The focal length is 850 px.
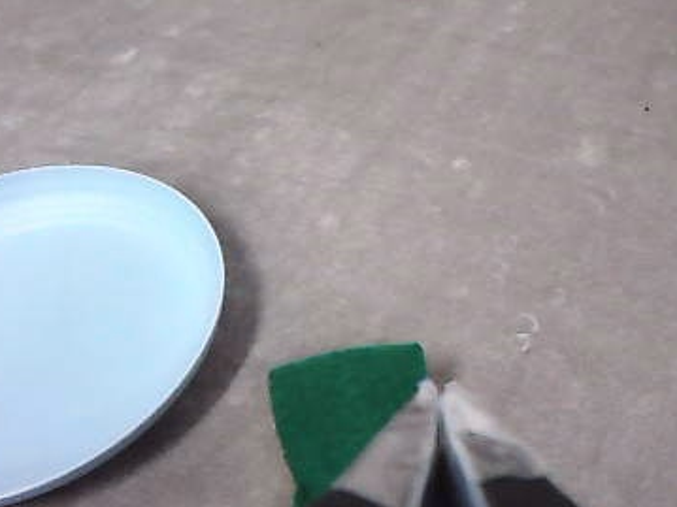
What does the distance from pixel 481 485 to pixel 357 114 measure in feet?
1.475

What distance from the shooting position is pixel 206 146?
526 millimetres

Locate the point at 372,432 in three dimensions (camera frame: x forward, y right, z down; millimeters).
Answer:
(346, 14, 73)

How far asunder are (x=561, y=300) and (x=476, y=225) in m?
0.067

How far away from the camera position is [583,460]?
352 mm

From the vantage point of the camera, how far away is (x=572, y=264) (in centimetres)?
42.5

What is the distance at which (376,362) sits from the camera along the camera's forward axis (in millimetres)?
361

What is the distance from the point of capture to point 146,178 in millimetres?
471

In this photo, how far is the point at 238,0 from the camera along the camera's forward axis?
63.5 cm

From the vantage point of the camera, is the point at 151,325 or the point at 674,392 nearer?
the point at 674,392

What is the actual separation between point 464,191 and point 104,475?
0.761ft

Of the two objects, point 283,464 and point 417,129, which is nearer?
point 283,464

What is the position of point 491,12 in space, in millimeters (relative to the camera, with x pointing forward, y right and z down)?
(590, 107, -170)

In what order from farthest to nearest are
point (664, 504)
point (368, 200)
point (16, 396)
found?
1. point (368, 200)
2. point (16, 396)
3. point (664, 504)

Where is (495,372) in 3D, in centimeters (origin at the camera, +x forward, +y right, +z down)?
(38.8, 7.2, 5.5)

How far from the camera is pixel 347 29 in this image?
1.949ft

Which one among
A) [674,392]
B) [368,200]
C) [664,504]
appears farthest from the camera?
[368,200]

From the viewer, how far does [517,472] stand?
9.9 centimetres

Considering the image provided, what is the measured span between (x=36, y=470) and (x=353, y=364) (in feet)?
0.467

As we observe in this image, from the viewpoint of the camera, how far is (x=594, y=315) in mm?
402

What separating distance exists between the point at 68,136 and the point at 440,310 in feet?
0.884

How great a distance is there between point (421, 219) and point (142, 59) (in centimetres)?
24.8

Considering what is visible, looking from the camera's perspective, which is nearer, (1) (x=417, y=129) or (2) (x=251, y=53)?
(1) (x=417, y=129)
